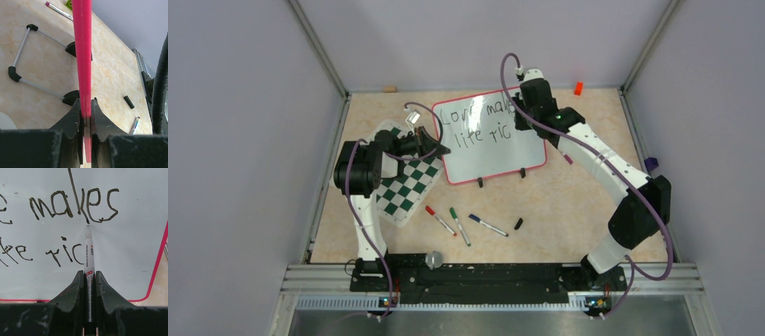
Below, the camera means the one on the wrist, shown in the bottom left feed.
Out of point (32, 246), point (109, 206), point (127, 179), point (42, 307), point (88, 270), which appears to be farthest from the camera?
point (32, 246)

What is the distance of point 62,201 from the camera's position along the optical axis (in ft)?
0.60

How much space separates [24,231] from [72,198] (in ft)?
0.29

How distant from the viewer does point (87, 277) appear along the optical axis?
122 millimetres

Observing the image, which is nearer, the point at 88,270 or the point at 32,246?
the point at 88,270

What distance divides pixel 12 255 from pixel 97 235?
0.15 meters

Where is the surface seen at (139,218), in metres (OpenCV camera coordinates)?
(0.070, -0.042, 0.185)

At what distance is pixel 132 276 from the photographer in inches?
10.35

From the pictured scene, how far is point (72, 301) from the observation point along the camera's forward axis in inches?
3.03

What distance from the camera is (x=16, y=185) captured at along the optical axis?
178mm

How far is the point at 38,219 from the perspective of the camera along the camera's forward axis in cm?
20.5

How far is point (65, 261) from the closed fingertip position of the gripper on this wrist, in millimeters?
114

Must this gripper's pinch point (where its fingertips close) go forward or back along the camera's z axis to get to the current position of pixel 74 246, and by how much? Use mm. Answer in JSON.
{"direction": "forward", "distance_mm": 81}

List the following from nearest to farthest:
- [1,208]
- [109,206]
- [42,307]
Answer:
[42,307], [109,206], [1,208]

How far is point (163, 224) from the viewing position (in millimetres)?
185

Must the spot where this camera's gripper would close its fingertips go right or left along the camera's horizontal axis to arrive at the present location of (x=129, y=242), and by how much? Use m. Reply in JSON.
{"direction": "right", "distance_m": 0.057}

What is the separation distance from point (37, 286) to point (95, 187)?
0.23m

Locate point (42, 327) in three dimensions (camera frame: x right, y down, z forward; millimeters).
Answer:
(-9, 16, 32)

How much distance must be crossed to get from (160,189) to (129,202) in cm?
3.5

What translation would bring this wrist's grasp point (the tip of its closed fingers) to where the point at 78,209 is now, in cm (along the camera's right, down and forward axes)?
(-1.4, -7.4, 3.9)

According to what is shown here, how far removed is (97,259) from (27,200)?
12.9cm

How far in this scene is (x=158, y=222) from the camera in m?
0.18

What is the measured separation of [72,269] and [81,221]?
0.324 feet

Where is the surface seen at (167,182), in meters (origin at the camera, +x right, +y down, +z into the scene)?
(0.088, -0.074, 0.152)

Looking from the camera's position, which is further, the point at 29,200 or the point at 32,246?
the point at 32,246

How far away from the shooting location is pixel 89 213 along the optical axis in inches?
7.45

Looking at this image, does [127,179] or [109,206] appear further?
[109,206]
